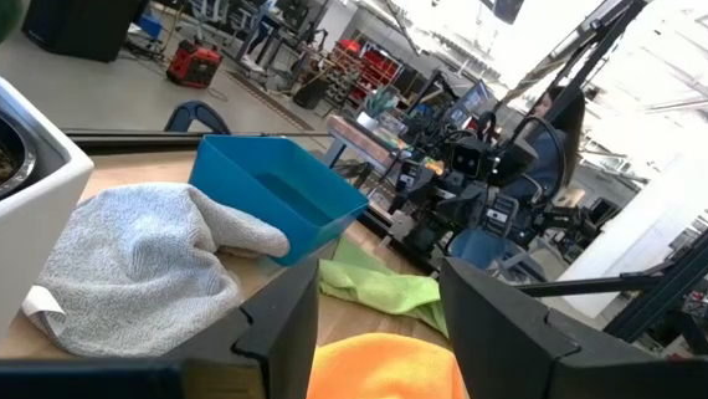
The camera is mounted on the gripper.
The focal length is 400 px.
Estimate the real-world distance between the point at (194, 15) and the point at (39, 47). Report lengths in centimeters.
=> 189.1 centimeters or so.
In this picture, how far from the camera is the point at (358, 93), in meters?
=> Depth: 4.741 meters.
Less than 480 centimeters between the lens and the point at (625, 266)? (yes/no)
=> yes
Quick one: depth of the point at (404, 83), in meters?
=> Somewhere near 4.637 meters.
